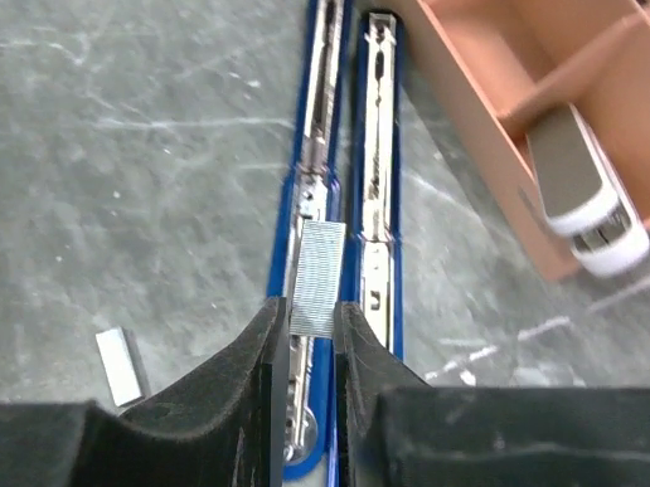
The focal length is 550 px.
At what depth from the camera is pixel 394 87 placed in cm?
29.7

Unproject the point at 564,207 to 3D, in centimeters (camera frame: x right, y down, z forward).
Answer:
(9.8, -1.5, 22.1)

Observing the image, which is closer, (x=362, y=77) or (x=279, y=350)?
(x=279, y=350)

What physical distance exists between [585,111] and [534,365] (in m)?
0.140

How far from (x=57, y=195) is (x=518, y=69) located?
26.2cm

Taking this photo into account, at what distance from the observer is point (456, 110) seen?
1.005 feet

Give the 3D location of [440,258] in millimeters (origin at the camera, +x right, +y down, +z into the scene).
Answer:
(62, 8, 291)

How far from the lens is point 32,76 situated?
0.323 meters

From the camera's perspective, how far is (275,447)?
0.102 m

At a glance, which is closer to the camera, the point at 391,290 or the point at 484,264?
the point at 391,290

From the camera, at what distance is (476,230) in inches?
11.71

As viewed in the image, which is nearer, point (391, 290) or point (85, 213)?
point (391, 290)

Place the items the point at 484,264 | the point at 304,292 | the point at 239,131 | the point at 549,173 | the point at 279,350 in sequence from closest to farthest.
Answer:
the point at 279,350
the point at 304,292
the point at 549,173
the point at 484,264
the point at 239,131

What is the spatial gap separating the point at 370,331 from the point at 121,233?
0.211 metres

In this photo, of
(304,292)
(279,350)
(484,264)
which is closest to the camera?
(279,350)

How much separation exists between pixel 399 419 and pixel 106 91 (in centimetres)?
33.1

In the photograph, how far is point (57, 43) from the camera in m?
0.332

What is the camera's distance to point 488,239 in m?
0.296

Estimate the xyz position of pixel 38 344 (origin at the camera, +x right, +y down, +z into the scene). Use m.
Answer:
(-0.141, 0.049, 0.269)

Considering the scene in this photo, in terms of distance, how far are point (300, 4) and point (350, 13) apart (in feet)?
0.137

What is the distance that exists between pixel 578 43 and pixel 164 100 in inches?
9.03

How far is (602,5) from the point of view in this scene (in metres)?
0.255

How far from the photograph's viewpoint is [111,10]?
342 millimetres
